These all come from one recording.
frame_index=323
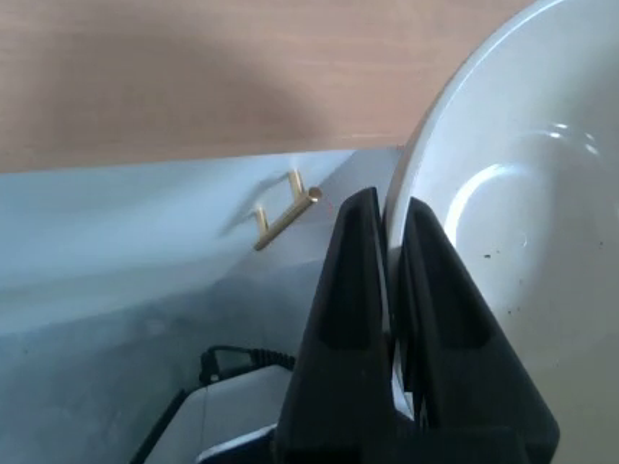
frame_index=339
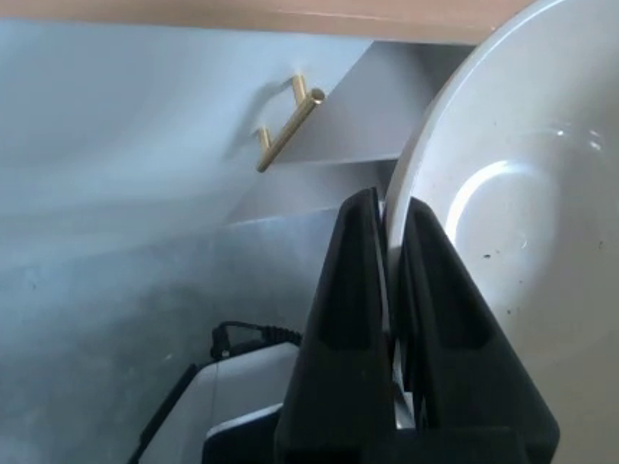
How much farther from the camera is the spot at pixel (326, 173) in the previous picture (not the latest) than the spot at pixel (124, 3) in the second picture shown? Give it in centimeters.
13.4 cm.

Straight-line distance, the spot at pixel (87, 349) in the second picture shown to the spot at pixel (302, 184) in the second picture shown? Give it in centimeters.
47.1 cm.

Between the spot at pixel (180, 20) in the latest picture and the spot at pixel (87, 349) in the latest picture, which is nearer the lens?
The spot at pixel (180, 20) in the latest picture.

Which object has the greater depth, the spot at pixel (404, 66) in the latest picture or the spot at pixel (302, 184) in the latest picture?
The spot at pixel (302, 184) in the latest picture.

